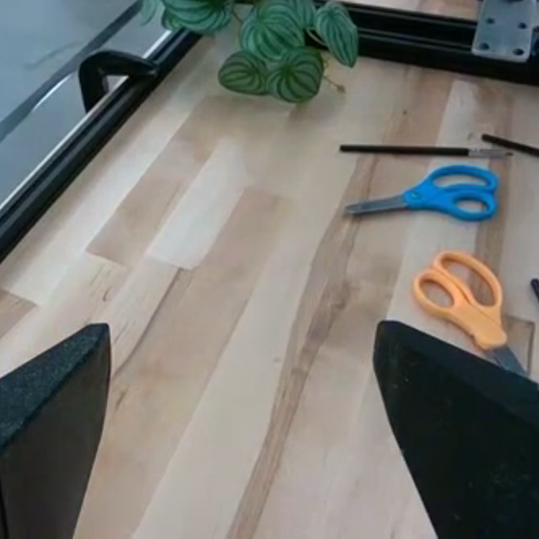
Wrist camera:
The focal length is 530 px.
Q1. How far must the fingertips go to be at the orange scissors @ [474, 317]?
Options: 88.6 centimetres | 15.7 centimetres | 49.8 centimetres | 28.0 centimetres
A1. 28.0 centimetres

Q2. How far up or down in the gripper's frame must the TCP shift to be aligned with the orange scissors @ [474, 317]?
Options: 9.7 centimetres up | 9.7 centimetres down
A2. 9.7 centimetres down

